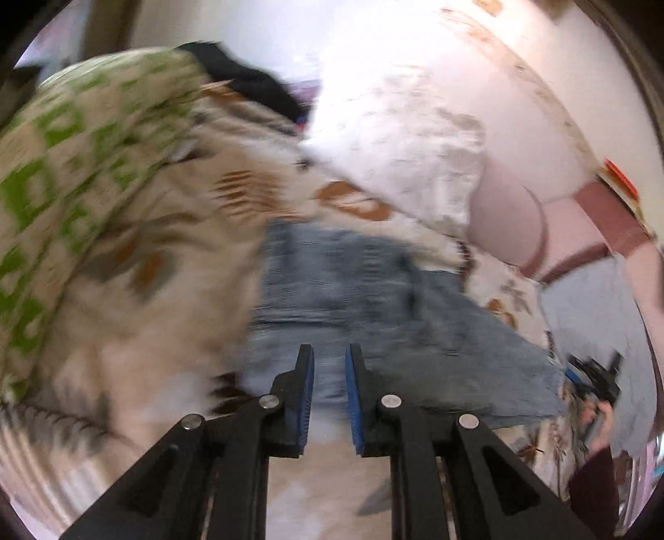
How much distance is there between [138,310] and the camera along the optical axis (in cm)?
14.9

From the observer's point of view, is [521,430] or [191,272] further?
[521,430]

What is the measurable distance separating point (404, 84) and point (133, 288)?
0.608 m

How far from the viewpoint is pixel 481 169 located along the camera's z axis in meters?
0.513

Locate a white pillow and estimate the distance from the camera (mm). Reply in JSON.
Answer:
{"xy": [407, 137], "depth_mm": 417}

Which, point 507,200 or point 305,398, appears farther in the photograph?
point 507,200

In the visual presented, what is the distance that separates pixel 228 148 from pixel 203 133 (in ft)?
0.164

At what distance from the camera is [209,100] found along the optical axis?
0.343 m

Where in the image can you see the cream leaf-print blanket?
[137, 316]

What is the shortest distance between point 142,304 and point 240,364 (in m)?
0.088

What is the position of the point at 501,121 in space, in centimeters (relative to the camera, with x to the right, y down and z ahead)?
(61.6, -58.4, 60.8)

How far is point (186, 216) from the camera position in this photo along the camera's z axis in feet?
0.767

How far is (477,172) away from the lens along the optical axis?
503mm

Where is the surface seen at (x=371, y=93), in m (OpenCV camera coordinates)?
(0.085, -0.377, 0.390)

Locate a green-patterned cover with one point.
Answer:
(75, 175)

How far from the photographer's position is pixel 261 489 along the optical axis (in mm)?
46

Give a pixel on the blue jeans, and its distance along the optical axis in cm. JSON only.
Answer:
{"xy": [353, 291], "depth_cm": 22.5}

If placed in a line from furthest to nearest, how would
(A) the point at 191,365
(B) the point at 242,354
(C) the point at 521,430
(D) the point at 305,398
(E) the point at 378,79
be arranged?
(E) the point at 378,79, (C) the point at 521,430, (B) the point at 242,354, (A) the point at 191,365, (D) the point at 305,398

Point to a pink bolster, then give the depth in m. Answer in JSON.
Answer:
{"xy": [506, 216], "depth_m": 0.616}

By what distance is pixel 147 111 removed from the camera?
8.38 inches

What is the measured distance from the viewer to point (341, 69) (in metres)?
0.377

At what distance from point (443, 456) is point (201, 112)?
514mm
